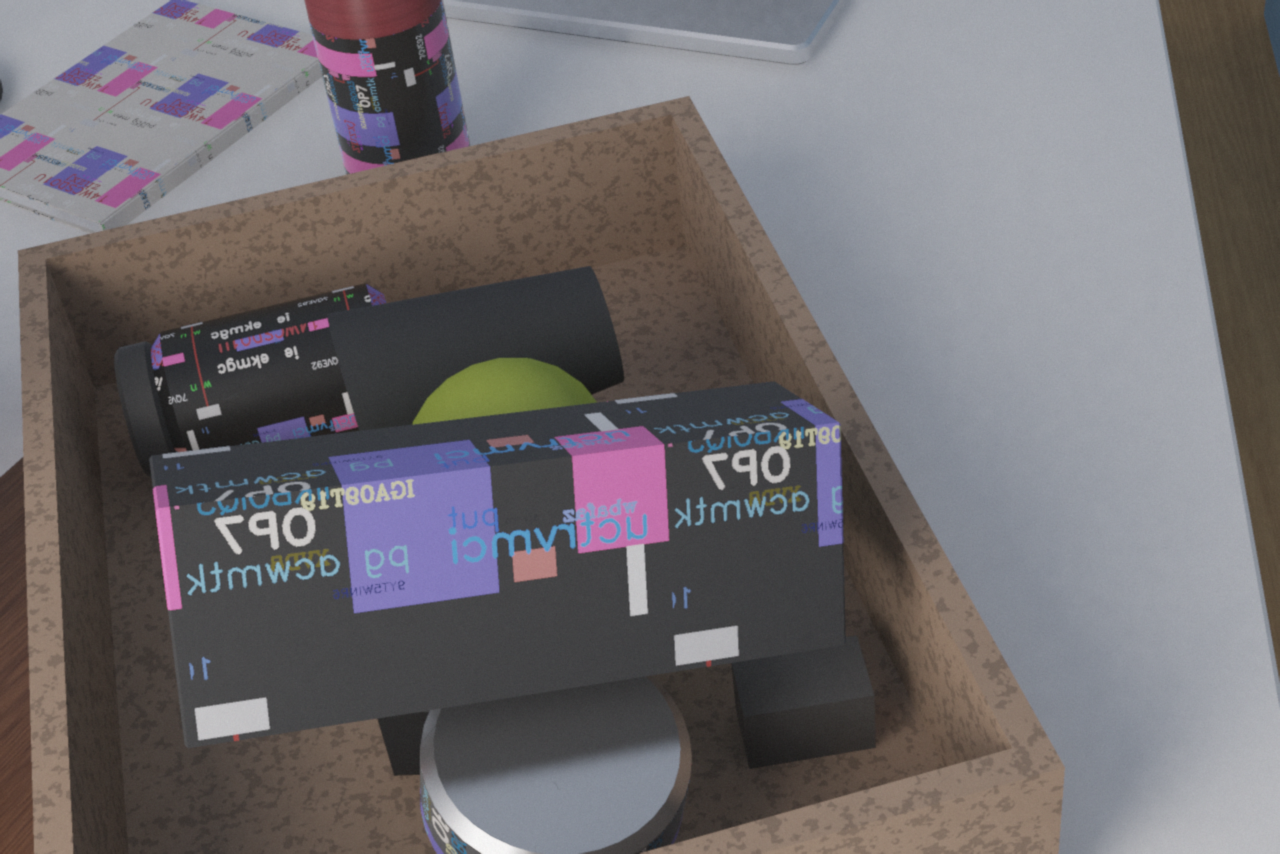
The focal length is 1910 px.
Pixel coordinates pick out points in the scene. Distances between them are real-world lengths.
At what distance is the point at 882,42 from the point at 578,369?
0.383m

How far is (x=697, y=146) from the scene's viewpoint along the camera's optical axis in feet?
2.708

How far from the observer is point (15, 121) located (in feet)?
3.370

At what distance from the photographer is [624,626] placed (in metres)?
0.582

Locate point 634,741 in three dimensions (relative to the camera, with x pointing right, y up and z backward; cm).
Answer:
(-0.2, -9.8, -59.9)

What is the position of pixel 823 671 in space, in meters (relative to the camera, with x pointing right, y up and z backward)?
(0.063, -0.084, -0.655)

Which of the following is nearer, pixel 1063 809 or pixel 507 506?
pixel 507 506

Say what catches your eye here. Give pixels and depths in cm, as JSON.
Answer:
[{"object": "block", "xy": [804, 705], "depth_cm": 64.5}, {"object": "cup", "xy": [468, 332], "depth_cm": 70.8}]

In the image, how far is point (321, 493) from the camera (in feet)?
1.793

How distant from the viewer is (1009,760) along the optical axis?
1.852 ft

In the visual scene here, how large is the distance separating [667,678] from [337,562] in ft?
0.595

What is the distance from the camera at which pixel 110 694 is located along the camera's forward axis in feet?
2.310

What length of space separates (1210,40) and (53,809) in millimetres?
1815

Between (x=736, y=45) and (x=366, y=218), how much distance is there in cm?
26.9

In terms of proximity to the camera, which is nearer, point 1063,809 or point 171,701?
point 1063,809

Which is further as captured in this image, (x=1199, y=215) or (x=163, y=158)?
(x=1199, y=215)

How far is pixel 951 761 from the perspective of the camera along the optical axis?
64.3 cm

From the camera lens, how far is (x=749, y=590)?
0.591 m
